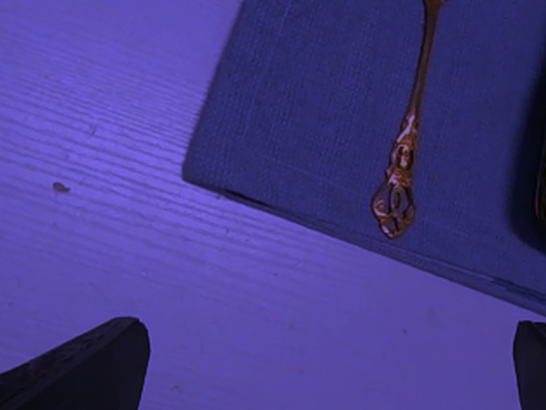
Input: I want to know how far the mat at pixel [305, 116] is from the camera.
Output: 34.9 cm.
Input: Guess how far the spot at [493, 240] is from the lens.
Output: 37.9 cm.
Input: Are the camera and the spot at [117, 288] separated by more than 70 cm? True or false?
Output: False.
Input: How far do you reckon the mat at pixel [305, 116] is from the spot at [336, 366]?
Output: 12.9 cm.
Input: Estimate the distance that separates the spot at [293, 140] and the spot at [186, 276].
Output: 8.6 cm.
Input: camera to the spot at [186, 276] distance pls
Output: 32.4 cm.
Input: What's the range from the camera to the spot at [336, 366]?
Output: 34.4 cm.
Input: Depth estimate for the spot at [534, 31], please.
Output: 40.2 cm.
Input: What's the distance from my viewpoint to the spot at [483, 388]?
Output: 37.2 cm.
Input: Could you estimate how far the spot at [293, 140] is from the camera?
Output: 34.5 cm.
